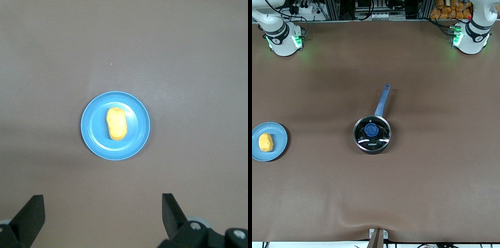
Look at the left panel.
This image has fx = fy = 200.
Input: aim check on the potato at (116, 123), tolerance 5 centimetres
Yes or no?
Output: yes
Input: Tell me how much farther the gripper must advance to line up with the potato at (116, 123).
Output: 381 millimetres
